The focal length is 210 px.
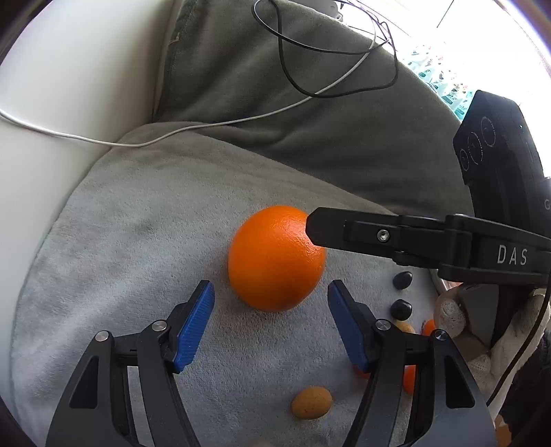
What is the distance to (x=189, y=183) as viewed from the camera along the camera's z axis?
0.589ft

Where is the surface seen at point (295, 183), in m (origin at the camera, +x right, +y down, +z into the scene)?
(0.027, -0.050, 0.232)

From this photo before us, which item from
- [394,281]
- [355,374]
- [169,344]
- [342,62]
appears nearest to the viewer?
[169,344]

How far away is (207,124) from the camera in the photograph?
0.743 ft

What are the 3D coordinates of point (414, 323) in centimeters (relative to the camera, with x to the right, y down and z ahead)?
(16.8, 11.2, 18.8)

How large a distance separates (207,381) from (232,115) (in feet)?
0.88

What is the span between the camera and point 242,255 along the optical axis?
11.6 cm

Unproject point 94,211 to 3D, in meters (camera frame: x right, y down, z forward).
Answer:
(-0.143, -0.013, 0.126)

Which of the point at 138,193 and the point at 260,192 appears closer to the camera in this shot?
the point at 138,193

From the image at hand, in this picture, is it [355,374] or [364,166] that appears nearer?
[355,374]

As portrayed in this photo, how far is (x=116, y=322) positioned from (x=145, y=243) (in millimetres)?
61

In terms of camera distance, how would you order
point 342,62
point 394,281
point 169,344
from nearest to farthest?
point 169,344 < point 342,62 < point 394,281

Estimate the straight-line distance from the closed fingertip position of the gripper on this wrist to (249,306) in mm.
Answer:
27

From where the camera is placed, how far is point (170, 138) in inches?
7.83

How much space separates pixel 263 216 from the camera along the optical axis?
0.13 meters

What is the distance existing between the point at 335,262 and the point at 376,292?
0.06m

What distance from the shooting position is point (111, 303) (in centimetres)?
10.1

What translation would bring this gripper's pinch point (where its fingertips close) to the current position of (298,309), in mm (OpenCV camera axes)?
(21, 28, 22)

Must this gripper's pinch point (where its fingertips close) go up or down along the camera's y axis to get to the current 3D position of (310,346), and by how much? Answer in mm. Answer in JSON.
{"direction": "down", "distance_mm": 53}

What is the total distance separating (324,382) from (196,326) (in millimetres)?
109

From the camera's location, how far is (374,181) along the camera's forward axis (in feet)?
0.96

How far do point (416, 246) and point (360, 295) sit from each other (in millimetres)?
137

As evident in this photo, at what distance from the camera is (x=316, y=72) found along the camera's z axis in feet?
0.60

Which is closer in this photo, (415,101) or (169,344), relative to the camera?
(169,344)

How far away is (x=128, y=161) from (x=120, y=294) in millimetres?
129

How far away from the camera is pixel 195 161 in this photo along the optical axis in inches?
7.74

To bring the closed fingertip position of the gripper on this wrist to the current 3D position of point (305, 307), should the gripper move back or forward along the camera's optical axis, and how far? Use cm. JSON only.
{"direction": "forward", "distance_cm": 2.5}
